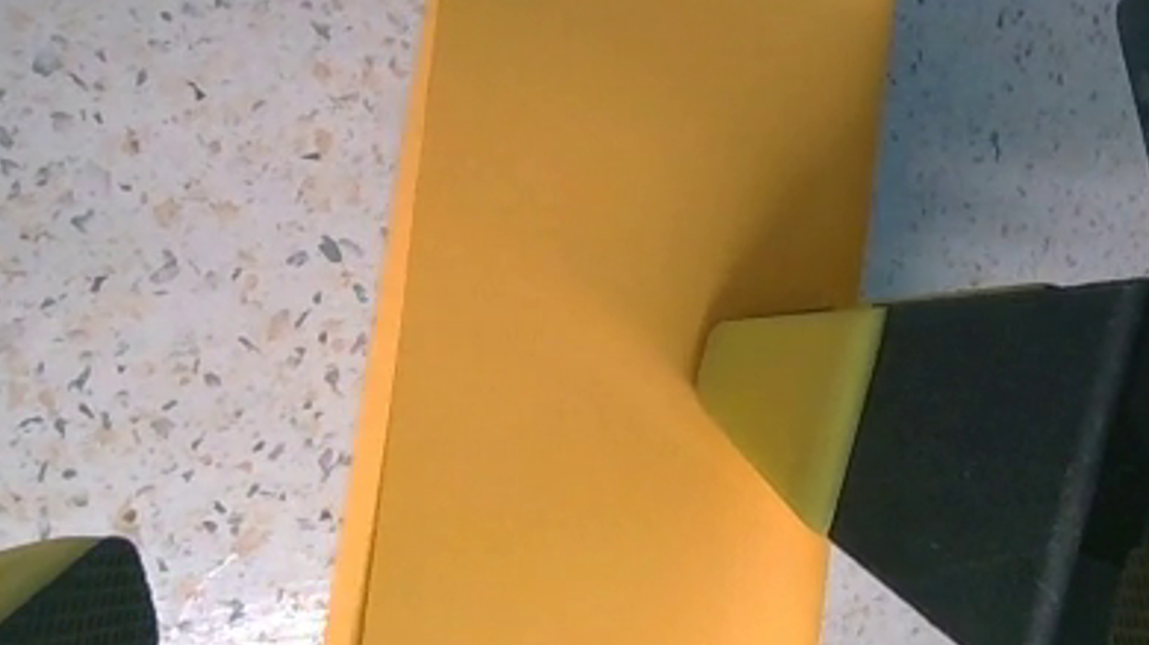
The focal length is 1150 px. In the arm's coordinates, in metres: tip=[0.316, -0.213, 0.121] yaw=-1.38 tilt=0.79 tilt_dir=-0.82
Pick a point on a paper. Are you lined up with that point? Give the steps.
Paper: at (575, 599)
Going straight down, the gripper lands at: (172, 350)
Gap right in the image ≈ 0.060 m
Gap up in the image ≈ -0.048 m
Image right, in the arm's axes = (cos(yaw), sin(yaw)) = (cos(-1.38), sin(-1.38)) = (0.190, -0.982)
Image up, in the arm's axes = (-sin(yaw), cos(yaw)) = (0.982, 0.190)
Move = gap right · image right + gap up · image up = 0.060 · (0.190, -0.982) + (-0.048) · (0.982, 0.190) = (-0.036, -0.068) m
Goal = tip + move = (0.316, -0.213) + (-0.036, -0.068) = (0.280, -0.281) m
Distance to move = √((-0.036)² + (-0.068)²) = 0.077 m
Lined up (within 0.02 m)? 0.077 ≥ 0.02, so no
